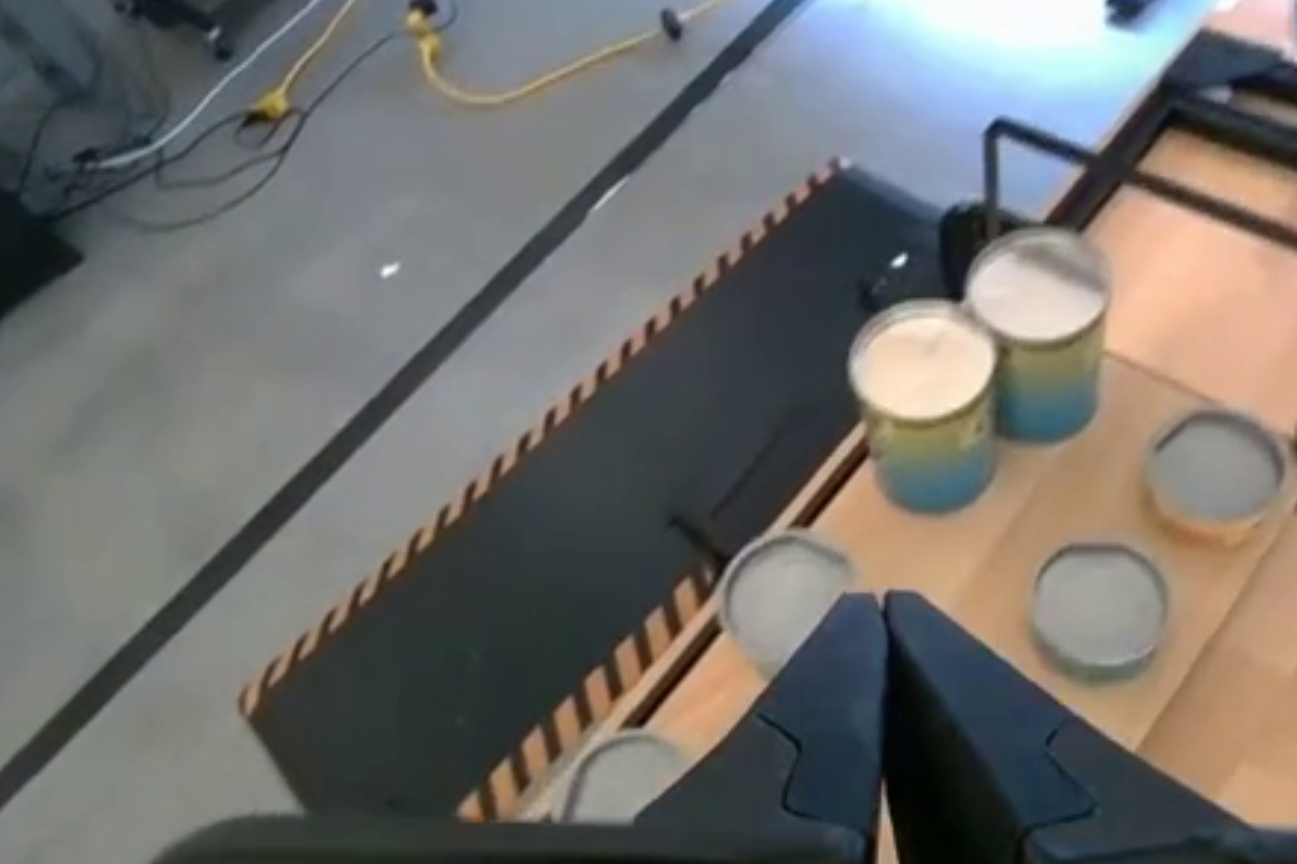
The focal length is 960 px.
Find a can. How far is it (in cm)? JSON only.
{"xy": [924, 364], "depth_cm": 44.9}
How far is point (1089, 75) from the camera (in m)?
1.97
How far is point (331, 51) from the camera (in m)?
2.59
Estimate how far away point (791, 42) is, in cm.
220.3
